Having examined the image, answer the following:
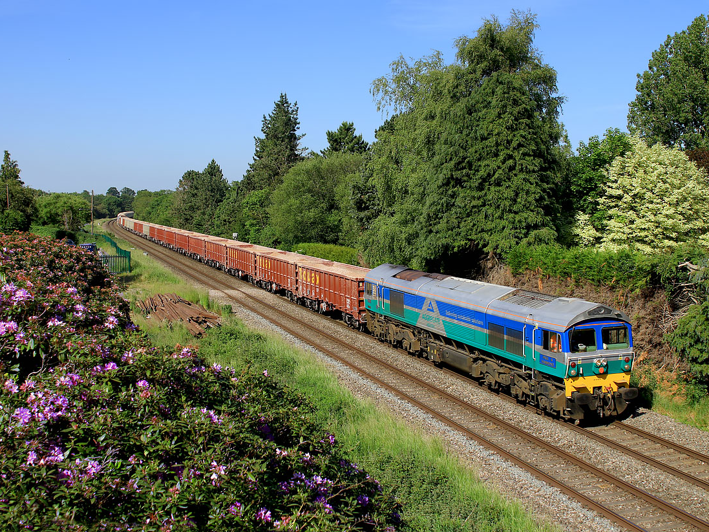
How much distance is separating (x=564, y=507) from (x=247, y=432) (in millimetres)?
6599

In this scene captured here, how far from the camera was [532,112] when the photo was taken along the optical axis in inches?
970

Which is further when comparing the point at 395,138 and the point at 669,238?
the point at 395,138

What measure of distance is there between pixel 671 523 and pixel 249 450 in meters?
7.74

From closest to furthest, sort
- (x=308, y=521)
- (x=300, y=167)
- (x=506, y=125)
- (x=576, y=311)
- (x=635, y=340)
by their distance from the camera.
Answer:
(x=308, y=521) → (x=576, y=311) → (x=635, y=340) → (x=506, y=125) → (x=300, y=167)

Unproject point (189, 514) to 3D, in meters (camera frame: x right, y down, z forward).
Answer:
(-1.49, 2.23, 4.65)

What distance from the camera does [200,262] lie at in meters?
52.1

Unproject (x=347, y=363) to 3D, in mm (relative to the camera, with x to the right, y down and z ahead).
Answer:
(-254, 3498, 18579)

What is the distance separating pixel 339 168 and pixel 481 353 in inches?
1420

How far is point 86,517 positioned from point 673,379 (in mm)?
16254

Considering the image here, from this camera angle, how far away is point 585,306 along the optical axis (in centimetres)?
1303

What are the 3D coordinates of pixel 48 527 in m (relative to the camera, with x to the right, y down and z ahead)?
(-2.42, 2.06, 4.09)

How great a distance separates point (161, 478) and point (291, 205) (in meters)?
44.3

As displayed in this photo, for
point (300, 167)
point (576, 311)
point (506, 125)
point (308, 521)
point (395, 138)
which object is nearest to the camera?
point (308, 521)

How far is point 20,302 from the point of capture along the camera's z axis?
7322 mm

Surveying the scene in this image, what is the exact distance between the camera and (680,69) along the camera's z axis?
42.9 meters

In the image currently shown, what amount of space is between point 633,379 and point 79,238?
5706cm

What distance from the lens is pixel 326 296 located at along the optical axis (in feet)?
85.9

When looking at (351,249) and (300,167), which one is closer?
(351,249)

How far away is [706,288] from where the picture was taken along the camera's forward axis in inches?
549

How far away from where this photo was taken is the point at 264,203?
6480 cm

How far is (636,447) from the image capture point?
11.9 metres

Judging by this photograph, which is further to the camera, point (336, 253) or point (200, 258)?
point (200, 258)
